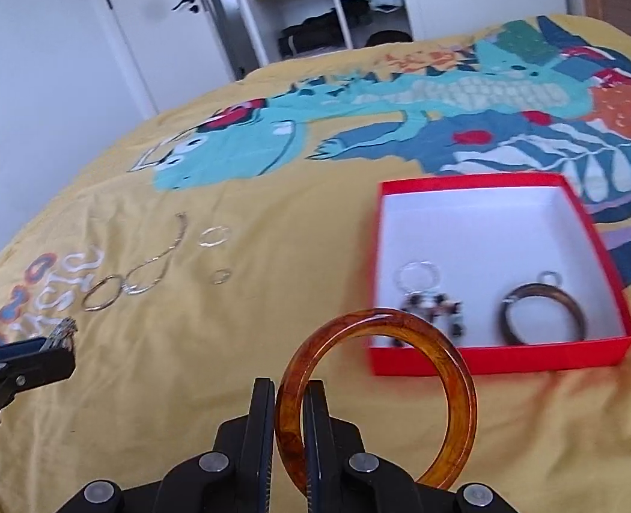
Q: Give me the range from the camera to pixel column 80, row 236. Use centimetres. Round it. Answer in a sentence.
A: In camera coordinates, pixel column 80, row 236 has a depth of 59 centimetres.
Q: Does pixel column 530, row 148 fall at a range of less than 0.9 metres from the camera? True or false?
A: True.
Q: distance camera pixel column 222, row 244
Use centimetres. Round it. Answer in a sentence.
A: The depth of pixel column 222, row 244 is 44 centimetres.
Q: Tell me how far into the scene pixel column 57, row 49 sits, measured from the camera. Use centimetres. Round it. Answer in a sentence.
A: The z-distance from the camera to pixel column 57, row 49 is 157 centimetres.
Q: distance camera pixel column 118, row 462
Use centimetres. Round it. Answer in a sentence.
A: From the lens, pixel column 118, row 462 is about 24 centimetres away.
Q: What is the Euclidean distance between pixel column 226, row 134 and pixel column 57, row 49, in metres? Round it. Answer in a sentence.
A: As the crow flies, pixel column 226, row 134 to pixel column 57, row 49 is 1.84 metres.
